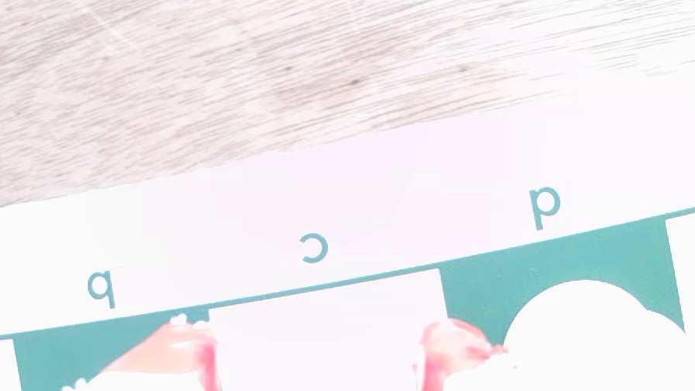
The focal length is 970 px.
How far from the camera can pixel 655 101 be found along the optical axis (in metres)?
0.149

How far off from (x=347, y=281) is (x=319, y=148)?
0.072 ft

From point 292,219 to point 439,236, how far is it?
0.078 ft

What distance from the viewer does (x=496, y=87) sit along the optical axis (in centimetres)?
15.4

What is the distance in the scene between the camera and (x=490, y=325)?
14.9 cm

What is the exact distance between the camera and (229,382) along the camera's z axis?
15.4 cm

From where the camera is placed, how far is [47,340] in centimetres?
15.9

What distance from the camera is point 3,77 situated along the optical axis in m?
0.168

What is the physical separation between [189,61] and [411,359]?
6.3 cm

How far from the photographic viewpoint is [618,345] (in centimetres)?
14.5

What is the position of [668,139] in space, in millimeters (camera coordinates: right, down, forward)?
(52, -9, 148)

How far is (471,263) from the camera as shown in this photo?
150 millimetres

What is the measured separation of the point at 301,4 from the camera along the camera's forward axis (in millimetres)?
161

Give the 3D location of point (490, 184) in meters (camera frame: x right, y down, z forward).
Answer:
(0.023, -0.002, 0.151)

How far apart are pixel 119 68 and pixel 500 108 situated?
0.066 meters

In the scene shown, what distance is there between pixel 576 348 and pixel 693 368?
0.020 m

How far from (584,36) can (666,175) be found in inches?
1.05

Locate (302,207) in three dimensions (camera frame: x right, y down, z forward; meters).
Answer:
(-0.007, 0.002, 0.156)
